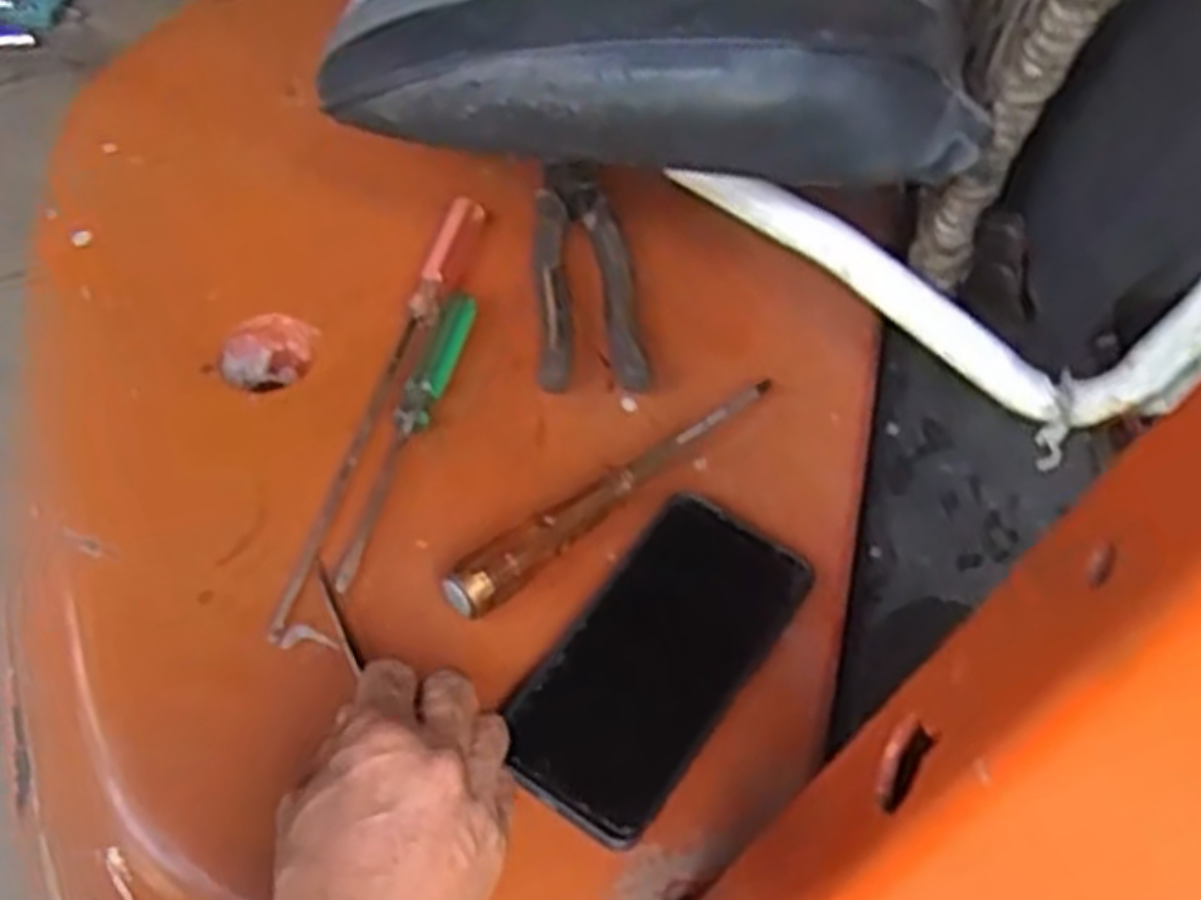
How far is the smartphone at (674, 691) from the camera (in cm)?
58.0
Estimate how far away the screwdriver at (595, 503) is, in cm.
61.3
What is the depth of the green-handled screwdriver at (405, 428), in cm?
63.7
